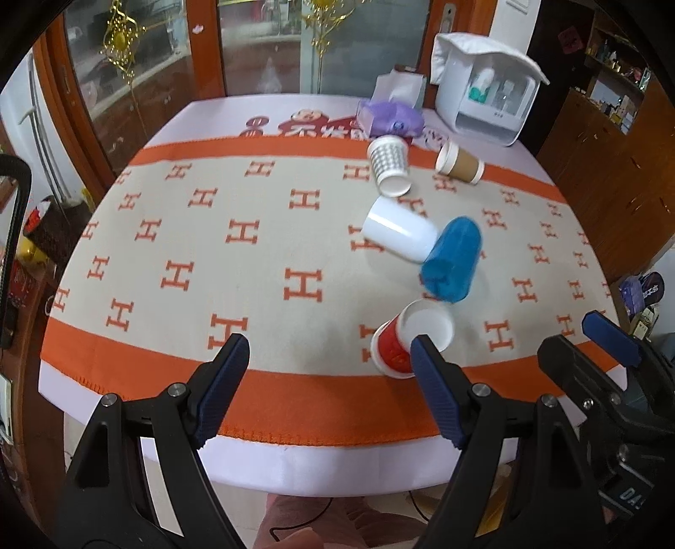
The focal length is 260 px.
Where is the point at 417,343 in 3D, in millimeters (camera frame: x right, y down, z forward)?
(42, 38, 120)

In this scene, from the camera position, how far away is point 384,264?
14.20 inches

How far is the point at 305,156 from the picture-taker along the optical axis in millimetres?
488

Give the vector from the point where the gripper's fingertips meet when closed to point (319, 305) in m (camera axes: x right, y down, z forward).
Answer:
(-0.014, 0.012, 0.190)

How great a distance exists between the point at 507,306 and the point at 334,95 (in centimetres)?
81.9

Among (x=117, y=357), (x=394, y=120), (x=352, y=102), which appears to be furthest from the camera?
(x=352, y=102)

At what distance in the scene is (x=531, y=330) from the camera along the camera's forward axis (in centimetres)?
31.4

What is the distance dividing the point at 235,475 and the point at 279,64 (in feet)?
3.238

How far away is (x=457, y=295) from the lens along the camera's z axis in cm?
31.4

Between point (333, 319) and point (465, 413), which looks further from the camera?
point (333, 319)

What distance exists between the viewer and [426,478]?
21.0cm

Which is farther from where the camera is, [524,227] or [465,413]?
[524,227]

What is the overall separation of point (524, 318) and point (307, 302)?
0.339m

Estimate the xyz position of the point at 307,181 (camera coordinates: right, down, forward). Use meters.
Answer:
(-0.043, -0.152, 0.445)

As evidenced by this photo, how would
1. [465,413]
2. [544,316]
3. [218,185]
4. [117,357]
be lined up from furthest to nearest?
1. [218,185]
2. [544,316]
3. [117,357]
4. [465,413]

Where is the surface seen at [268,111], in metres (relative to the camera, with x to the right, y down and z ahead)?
(-0.175, -0.431, 0.613)

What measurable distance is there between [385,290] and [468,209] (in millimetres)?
263

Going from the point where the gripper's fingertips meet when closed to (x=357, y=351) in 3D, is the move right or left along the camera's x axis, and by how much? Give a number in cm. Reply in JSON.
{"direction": "right", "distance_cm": 3.1}

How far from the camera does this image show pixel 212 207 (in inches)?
15.67

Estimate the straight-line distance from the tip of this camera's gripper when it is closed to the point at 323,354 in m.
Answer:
0.170

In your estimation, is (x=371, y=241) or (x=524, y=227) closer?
(x=371, y=241)

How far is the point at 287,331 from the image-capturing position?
299 millimetres

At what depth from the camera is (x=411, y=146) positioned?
55.1 cm

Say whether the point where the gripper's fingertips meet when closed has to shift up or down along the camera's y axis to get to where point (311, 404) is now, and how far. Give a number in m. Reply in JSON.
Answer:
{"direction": "down", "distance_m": 0.115}

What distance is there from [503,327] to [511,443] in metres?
0.175

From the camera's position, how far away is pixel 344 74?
0.691 metres
